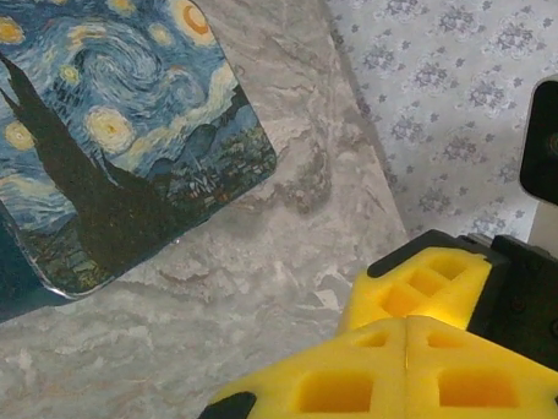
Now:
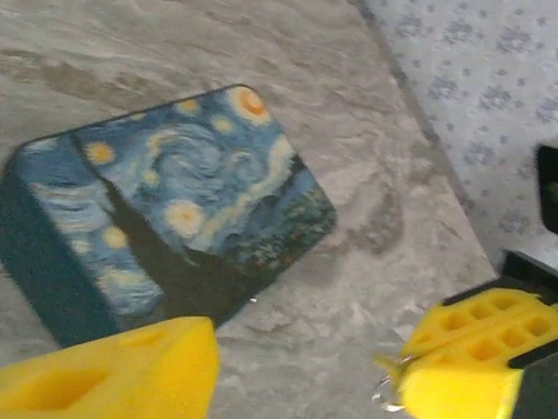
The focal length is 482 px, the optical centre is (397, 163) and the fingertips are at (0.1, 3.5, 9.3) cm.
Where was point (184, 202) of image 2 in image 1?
[110, 112]
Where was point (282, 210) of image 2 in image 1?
[220, 142]
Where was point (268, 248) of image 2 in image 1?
[203, 180]
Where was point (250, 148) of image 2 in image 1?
[189, 68]
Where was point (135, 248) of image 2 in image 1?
[44, 153]
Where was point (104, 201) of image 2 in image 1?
[7, 89]
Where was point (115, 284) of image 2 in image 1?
[15, 192]
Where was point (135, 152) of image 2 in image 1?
[51, 40]
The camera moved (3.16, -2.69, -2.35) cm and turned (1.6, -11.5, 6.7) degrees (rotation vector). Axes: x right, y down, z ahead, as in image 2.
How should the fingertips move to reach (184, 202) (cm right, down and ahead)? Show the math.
In image 1: (110, 112)
Lens distortion: small
With the camera's turn undone = (110, 112) rotated by (-1.6, 11.5, -6.7) degrees = (226, 155)
Parallax in y = 155 - 202 = -47 px
Pixels from centre = 155 - 163 = -8 px
Depth = (focal length * move down - pixels from centre * move ahead) / parallax = (482 * (-2.69) - (-8) * (-2.35)) / (-47) = (-1296.58 - 18.8) / (-47) = -1315.38 / (-47) = 28.0 cm
Right of the camera = (x - centre x) * depth / focal length = (184 - 397) * 28.0 / 482 = -12.4 cm
Down from the camera = (y - centre y) * depth / focal length = (202 - 163) * 28.0 / 482 = 2.3 cm
Offset = (right, down, depth) - fingertips = (-12.4, 2.3, 28.0) - (0.1, 3.5, 9.3) = (-12.5, -1.2, 18.7) cm
Would the fingertips close on that exact spot? no
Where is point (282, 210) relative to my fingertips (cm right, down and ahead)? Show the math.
In image 1: (220, 142)
Lens distortion: small
With the camera's turn undone = (220, 142) rotated by (-1.6, 11.5, -6.7) degrees = (323, 170)
Parallax in x = 323 - 282 = 41 px
Pixels from centre = 323 - 397 = -74 px
Depth = (focal length * move right - pixels from centre * move ahead) / parallax = (482 * 3.16 - (-74) * (-2.35)) / 41 = (1523.12 - 173.9) / 41 = 1349.22 / 41 = 32.9 cm
Right of the camera = (x - centre x) * depth / focal length = (282 - 397) * 32.9 / 482 = -7.8 cm
Down from the camera = (y - centre y) * depth / focal length = (210 - 163) * 32.9 / 482 = 3.2 cm
Offset = (right, down, depth) - fingertips = (-7.8, 3.2, 32.9) - (0.1, 3.5, 9.3) = (-7.9, -0.3, 23.6) cm
Would the fingertips close on that exact spot? no
